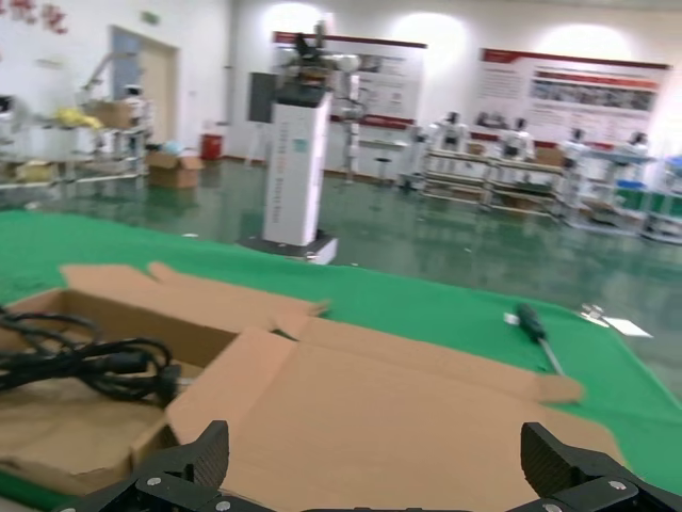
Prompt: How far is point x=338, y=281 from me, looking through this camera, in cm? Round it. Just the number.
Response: 74

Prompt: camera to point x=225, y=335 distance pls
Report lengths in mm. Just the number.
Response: 437

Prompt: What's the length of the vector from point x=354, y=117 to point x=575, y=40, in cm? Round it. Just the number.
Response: 458

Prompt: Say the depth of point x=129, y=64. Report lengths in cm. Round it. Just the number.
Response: 547

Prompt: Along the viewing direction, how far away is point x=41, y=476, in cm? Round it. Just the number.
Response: 27

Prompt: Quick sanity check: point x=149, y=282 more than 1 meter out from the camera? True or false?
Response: false

